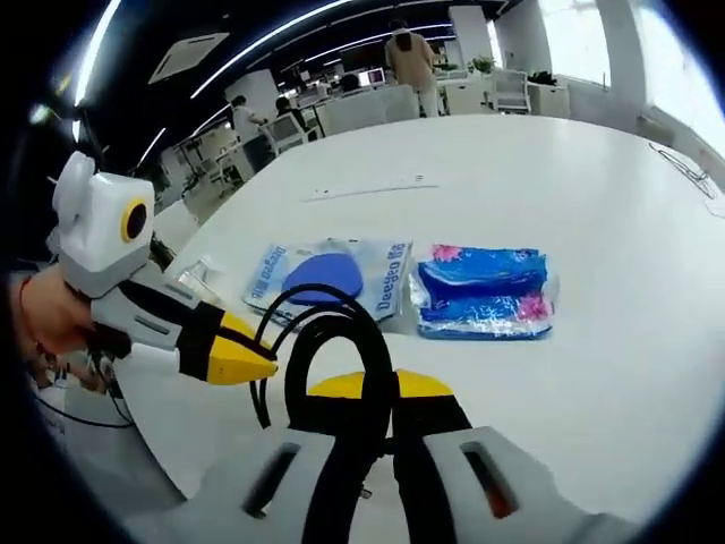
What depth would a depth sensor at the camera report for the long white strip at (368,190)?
17.4 inches
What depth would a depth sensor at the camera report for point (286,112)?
91.1 inches
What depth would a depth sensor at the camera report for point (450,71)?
116.2 inches
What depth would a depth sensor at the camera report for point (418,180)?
16.7 inches
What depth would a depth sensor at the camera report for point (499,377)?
6.3 inches
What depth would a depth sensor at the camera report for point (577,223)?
9.6 inches
